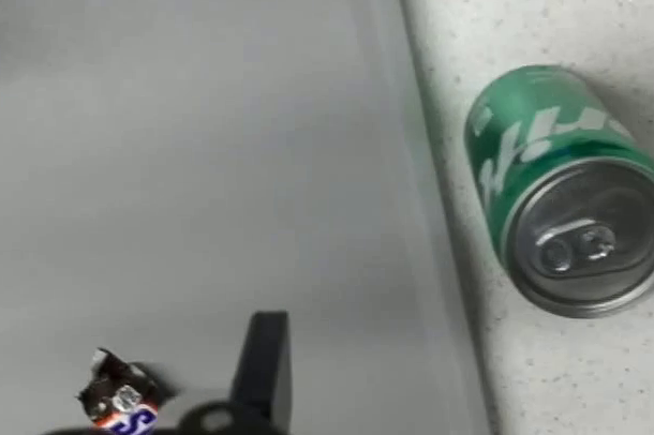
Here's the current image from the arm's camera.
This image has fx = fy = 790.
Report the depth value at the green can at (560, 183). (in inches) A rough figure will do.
9

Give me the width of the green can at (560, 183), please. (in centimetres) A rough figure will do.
5

